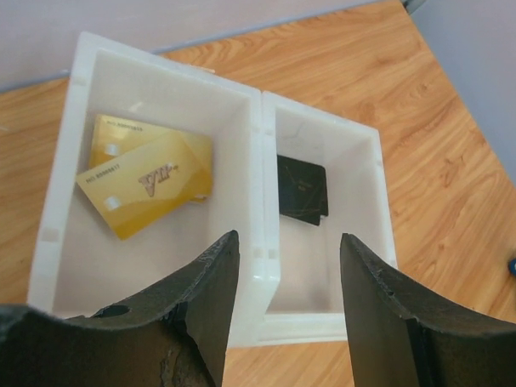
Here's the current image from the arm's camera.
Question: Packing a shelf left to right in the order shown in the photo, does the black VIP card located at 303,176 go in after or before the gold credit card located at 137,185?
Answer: After

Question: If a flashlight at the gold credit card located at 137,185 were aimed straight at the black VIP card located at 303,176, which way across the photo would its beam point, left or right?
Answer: Right

